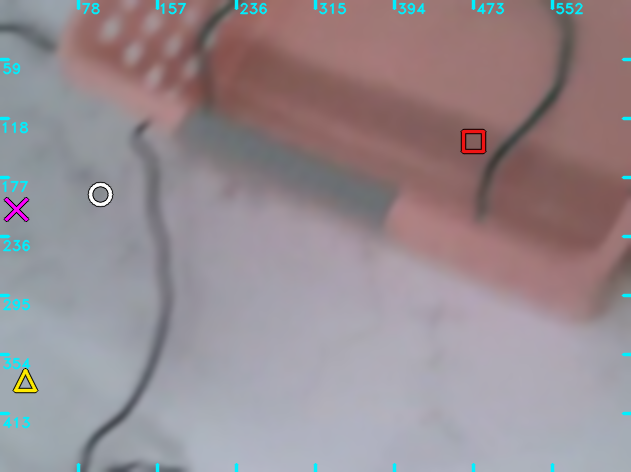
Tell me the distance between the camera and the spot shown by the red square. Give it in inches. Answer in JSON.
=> {"estimate_in": 13.4}
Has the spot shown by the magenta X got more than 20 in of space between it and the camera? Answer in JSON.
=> {"estimate": false}
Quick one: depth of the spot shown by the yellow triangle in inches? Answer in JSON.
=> {"estimate_in": 14.5}
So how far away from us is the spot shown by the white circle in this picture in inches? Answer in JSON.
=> {"estimate_in": 15.5}
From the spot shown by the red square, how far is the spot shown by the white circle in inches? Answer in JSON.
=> {"estimate_in": 6.6}
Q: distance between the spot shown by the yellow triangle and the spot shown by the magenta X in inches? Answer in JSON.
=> {"estimate_in": 3.2}
